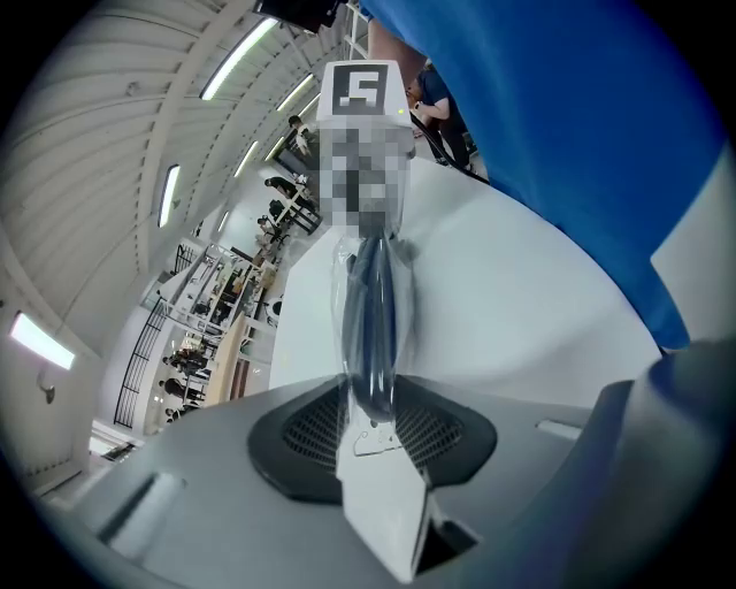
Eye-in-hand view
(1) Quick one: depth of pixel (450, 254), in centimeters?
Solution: 20.9 cm
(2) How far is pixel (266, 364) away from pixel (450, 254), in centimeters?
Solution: 240.9 cm
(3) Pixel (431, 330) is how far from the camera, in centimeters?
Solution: 18.2 cm
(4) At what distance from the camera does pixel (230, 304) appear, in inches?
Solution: 126.3 in
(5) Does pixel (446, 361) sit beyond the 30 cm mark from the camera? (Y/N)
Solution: N
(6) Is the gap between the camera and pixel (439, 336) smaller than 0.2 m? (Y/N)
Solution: Y
